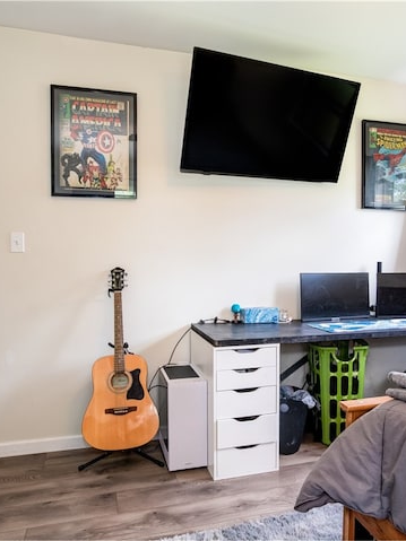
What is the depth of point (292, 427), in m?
2.562
